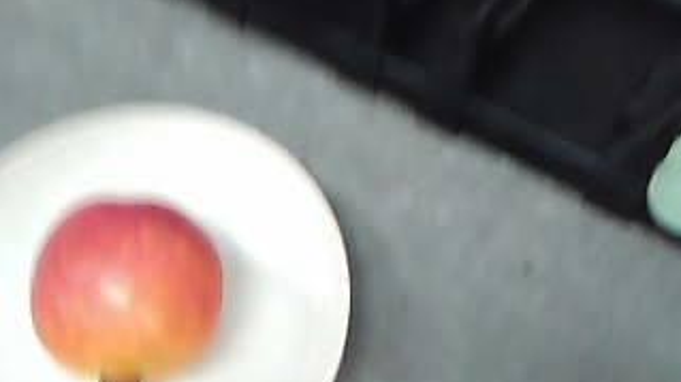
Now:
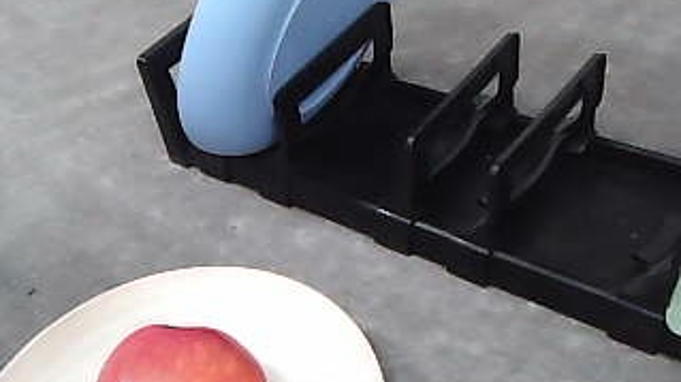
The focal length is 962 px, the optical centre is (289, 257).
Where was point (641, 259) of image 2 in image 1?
[626, 117]
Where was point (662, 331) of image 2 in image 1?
[644, 205]
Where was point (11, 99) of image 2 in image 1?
out of view
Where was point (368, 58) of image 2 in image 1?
out of view
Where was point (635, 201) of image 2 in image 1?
[625, 40]
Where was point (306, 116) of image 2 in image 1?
out of view
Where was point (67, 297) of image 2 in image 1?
out of view
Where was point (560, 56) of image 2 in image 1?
out of view
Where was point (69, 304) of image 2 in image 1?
out of view
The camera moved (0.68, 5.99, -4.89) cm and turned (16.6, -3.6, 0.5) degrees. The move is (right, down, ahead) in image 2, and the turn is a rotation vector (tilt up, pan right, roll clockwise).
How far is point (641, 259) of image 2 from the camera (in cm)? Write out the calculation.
Same point in image 1: (626, 117)
Lens distortion: small
Without the rotation = (626, 117) rotated by (-16.6, 3.6, -0.5) degrees = (696, 394)
Shift in y = 394 − 259 = 135 px
Pixels from centre = 394 − 257 = 137 px
Depth = (focal length × move down − pixels from centre × move ahead) ÷ shift = (962 × 5.99 − 137 × (-4.89)) ÷ 135 = (5762.38 − (-669.93)) ÷ 135 = 6432.31 ÷ 135 = 47.6 cm
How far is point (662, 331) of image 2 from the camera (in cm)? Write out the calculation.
Same point in image 1: (644, 205)
Lens distortion: small
Without the rotation = (644, 205) rotated by (-16.6, 3.6, -0.5) degrees = (726, 487)
Shift in y = 487 − 331 = 156 px
Pixels from centre = 487 − 257 = 230 px
Depth = (focal length × move down − pixels from centre × move ahead) ÷ shift = (962 × 5.99 − 230 × (-4.89)) ÷ 156 = (5762.38 − (-1124.7)) ÷ 156 = 6887.08 ÷ 156 = 44.1 cm
